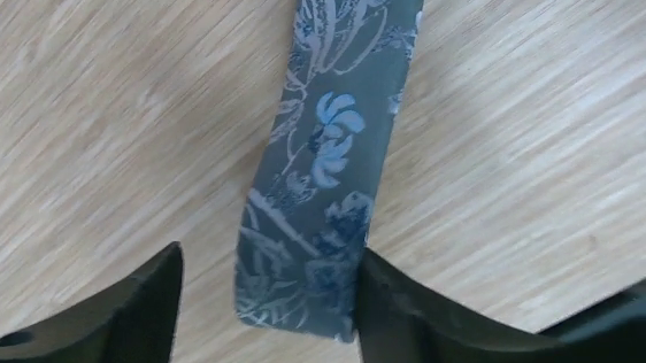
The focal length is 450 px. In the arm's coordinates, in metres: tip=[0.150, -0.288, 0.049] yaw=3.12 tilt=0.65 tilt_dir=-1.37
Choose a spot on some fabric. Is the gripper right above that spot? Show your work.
Fabric: at (307, 216)
Going straight down, the gripper lands at: (269, 257)
Offset right in the image ≈ 0.014 m
Offset up in the image ≈ 0.017 m
Image right, in the arm's axes = (cos(yaw), sin(yaw)) = (cos(3.12), sin(3.12)) = (-1.000, 0.022)
Image up, in the arm's axes = (-sin(yaw), cos(yaw)) = (-0.022, -1.000)
Move = offset right × image right + offset up × image up = 0.014 × (-1.000, 0.022) + 0.017 × (-0.022, -1.000) = (-0.014, -0.017) m
Target = tip + move = (0.150, -0.288) + (-0.014, -0.017) = (0.136, -0.305) m
Distance to move = √((-0.014)² + (-0.017)²) = 0.022 m
Lined up (within 0.02 m)? 0.022 ≥ 0.02, so no
